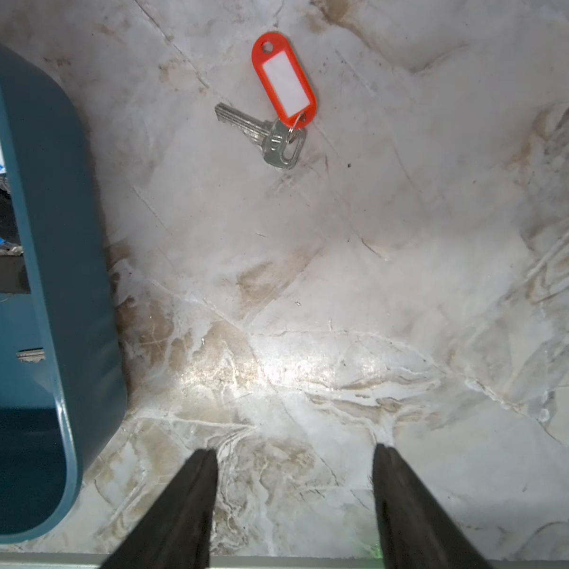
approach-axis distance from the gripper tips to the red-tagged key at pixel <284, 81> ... 5.4in
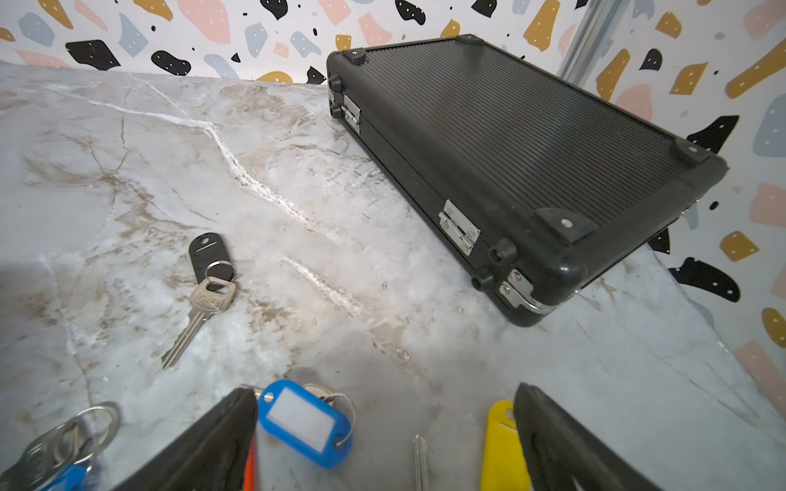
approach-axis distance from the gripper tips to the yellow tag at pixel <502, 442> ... 0.8in
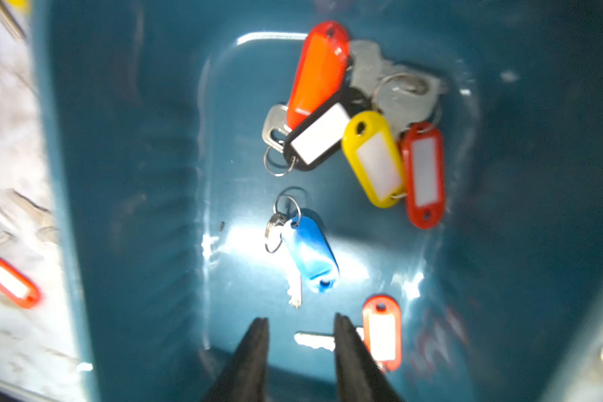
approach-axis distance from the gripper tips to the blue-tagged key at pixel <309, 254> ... 1.6in
